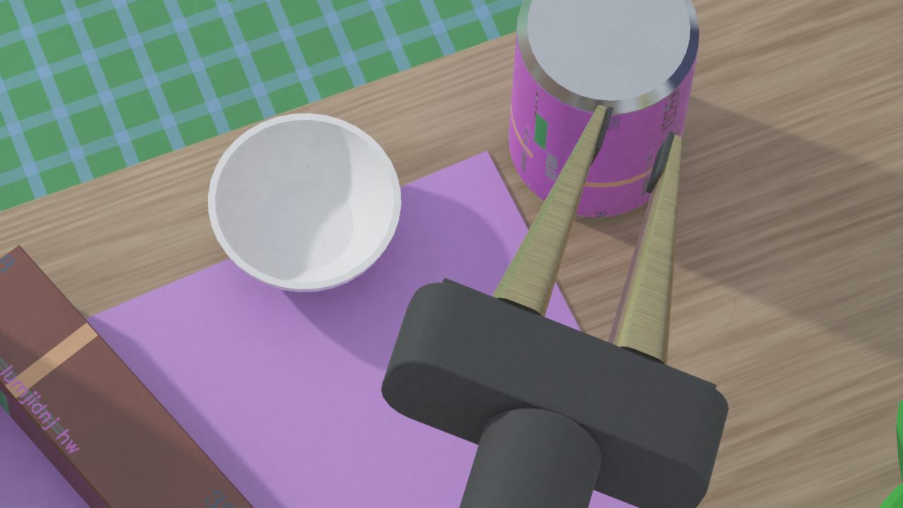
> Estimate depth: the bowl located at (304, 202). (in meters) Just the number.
1.63
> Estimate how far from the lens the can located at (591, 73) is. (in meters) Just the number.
1.55
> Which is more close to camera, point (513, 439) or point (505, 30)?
point (513, 439)
